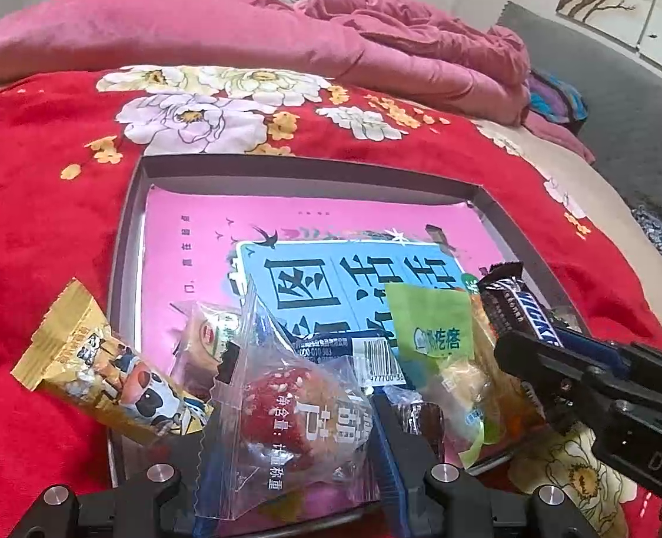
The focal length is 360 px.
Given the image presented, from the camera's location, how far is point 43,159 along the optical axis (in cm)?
22.3

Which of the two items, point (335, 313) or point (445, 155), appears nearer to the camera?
point (335, 313)

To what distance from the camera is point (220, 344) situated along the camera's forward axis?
140mm

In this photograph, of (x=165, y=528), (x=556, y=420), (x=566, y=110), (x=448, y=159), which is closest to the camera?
(x=165, y=528)

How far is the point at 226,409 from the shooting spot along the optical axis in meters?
0.082

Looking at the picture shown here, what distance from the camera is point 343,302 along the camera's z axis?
209 millimetres

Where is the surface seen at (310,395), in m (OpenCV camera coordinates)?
(-0.005, 0.032, 0.088)

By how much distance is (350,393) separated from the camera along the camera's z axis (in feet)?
0.328

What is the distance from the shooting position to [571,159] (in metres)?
1.023

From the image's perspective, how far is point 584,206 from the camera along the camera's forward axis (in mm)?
589

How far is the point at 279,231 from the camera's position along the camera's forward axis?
238mm

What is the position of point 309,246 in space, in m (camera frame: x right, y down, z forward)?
(-0.014, -0.015, 0.236)

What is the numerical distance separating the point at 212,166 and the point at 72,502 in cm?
22.5

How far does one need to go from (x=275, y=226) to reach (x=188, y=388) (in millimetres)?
132

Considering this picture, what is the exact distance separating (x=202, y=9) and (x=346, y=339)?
610 millimetres

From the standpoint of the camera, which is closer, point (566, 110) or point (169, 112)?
point (169, 112)

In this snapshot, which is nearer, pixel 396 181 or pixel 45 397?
pixel 45 397

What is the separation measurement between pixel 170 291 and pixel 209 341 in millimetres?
55

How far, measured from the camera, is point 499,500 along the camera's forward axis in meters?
0.067

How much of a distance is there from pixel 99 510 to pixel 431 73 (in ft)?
2.629

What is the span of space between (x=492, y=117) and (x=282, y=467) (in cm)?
102.9

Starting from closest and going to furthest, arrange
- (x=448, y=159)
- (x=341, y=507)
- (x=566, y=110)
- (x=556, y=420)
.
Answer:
(x=341, y=507)
(x=556, y=420)
(x=448, y=159)
(x=566, y=110)

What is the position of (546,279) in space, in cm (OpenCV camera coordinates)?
(18.0, 0.4, 26.6)
